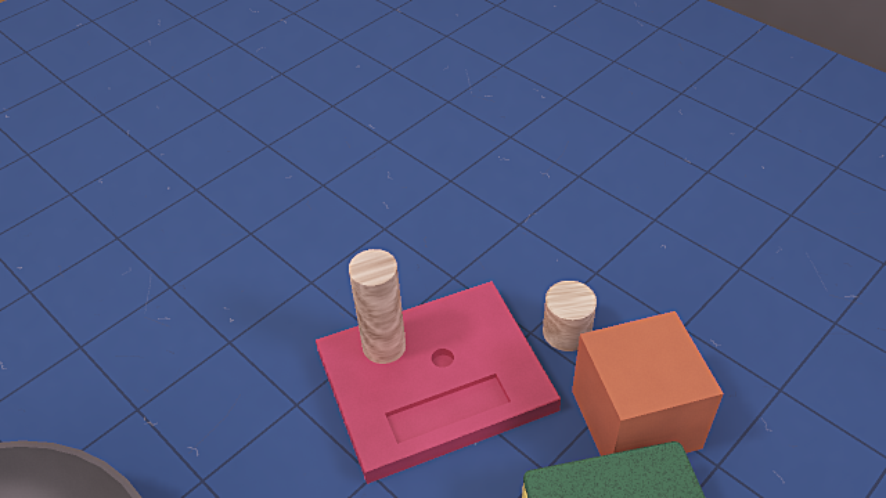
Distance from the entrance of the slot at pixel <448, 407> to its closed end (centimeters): 0.4 cm
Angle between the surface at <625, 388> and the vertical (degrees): 90°
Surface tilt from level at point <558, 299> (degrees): 0°
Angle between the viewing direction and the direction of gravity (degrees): 43°
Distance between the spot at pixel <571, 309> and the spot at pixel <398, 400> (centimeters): 10.0 cm
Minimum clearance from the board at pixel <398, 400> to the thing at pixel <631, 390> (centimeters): 1.0 cm
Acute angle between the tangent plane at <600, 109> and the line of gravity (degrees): 90°
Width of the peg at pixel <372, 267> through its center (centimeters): 2.3 cm
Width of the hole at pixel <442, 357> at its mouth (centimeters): 1.2 cm
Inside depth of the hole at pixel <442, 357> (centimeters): 0.6 cm
